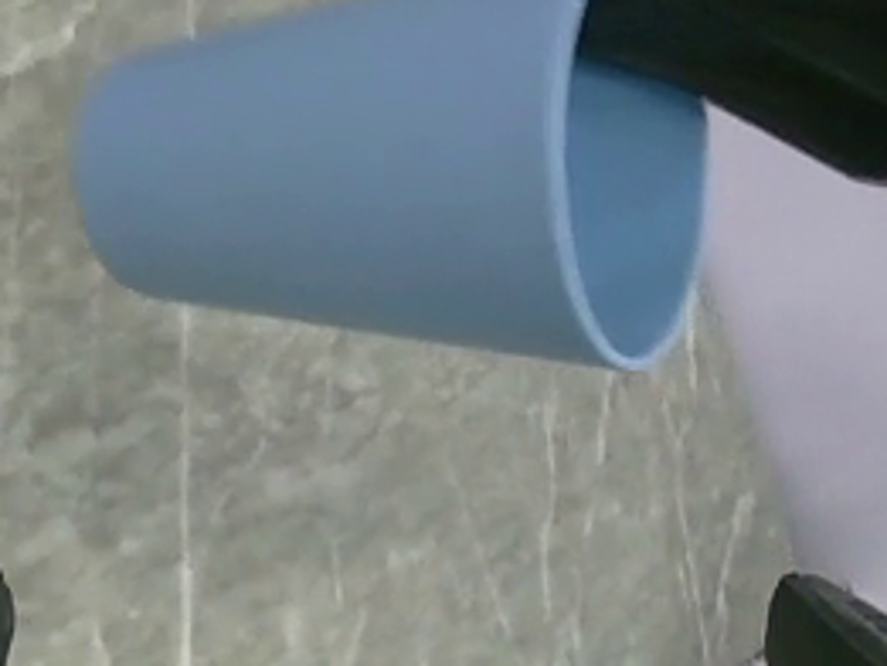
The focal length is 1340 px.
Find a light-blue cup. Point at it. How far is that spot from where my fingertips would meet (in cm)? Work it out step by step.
Where the fingertips would meet: at (381, 592), depth ≈ 14.9 cm
Light-blue cup: at (406, 161), depth ≈ 25.3 cm
Forward = object depth - fingertip depth = 25.3 - 14.9 = 10.4 cm
Right of the fingertips ≈ 0.1 cm
Down from the fingertips ≈ -6.9 cm
Distance = sqrt(forward^2 + right^2 + down^2) = sqrt(10.4^2 + 0.1^2 + (-6.9)^2) = 12.5 cm
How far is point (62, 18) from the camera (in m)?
0.49
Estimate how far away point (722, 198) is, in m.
0.89
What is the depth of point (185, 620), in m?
0.47
